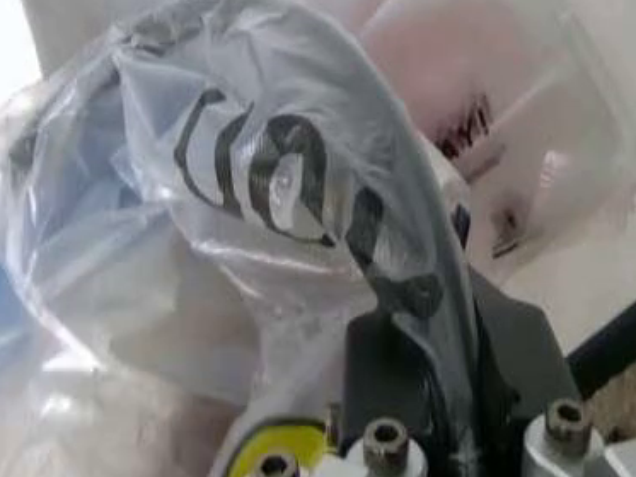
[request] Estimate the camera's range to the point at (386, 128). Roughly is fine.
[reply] 0.11 m
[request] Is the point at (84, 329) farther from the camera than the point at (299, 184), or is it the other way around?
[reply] the point at (84, 329)
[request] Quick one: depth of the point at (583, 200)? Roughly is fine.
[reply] 0.34 m
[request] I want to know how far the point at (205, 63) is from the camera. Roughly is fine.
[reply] 0.14 m
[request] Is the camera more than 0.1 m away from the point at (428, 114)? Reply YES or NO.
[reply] YES
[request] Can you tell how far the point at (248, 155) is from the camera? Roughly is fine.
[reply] 0.12 m
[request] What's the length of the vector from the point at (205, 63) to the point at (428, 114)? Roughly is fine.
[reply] 0.22 m
